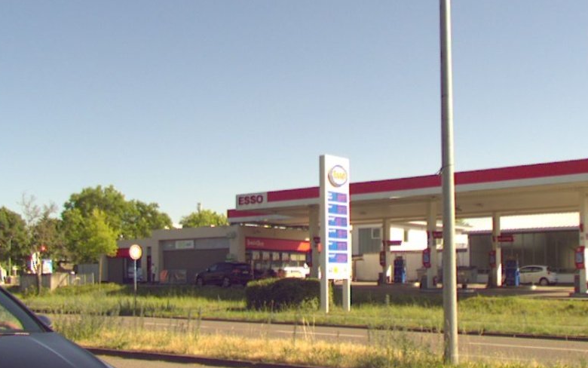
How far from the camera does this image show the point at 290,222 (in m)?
54.8

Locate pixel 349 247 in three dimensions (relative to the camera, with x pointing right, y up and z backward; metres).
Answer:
(2.34, -2.67, -32.36)

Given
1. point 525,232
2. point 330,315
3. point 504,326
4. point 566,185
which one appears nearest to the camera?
point 504,326

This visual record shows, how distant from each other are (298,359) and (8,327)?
5451mm

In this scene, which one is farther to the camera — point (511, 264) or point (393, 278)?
point (393, 278)

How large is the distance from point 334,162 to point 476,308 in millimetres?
8449

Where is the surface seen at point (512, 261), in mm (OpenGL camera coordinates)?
(13600, -4772, -47818)

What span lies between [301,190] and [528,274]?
21439 mm

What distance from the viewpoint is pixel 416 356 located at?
10017mm

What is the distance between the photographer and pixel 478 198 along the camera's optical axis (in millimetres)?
39956

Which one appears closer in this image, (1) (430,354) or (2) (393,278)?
(1) (430,354)

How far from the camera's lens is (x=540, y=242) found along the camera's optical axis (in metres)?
58.0

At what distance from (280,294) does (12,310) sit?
2682 cm

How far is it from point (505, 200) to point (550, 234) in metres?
17.4

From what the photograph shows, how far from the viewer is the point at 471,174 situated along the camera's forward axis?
3680 cm

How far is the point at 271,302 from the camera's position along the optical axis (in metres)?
32.4

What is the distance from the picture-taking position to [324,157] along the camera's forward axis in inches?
1242

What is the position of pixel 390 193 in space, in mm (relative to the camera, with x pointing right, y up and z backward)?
(4914, -532, -39397)

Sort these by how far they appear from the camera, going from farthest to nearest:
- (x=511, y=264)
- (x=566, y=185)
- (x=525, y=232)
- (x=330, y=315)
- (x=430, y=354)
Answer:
(x=525, y=232), (x=511, y=264), (x=566, y=185), (x=330, y=315), (x=430, y=354)

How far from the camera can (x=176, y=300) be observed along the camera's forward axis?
37.3m

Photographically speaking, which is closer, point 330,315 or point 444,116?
point 444,116

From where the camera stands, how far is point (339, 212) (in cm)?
3214

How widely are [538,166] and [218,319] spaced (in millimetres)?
16304
